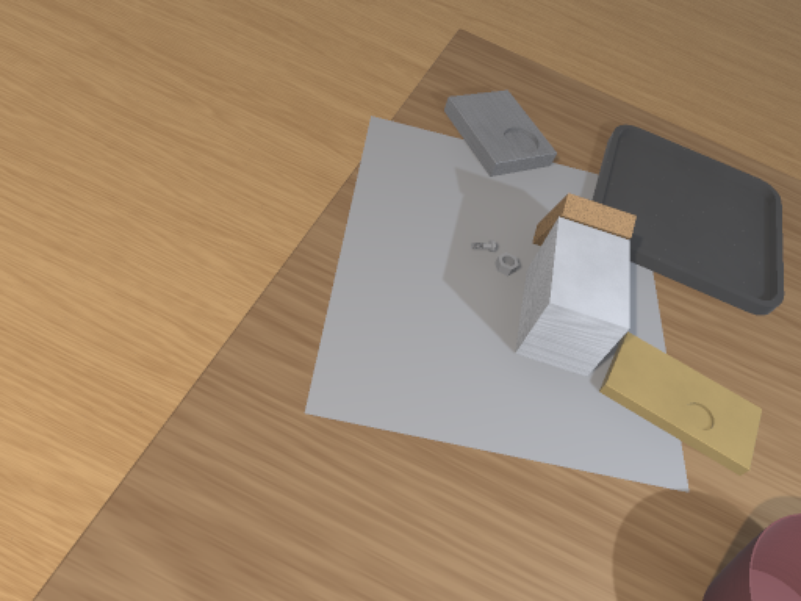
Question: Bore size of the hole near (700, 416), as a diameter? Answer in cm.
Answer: 2.7

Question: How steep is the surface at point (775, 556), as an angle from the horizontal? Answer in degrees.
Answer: 78

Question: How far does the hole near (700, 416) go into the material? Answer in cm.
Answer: 0.4

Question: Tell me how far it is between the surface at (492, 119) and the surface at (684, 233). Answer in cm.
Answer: 25.1

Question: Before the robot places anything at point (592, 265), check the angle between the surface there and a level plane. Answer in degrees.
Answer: 0

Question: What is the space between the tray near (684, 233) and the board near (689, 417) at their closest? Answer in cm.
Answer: 10.8

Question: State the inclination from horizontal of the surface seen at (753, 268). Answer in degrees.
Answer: 0

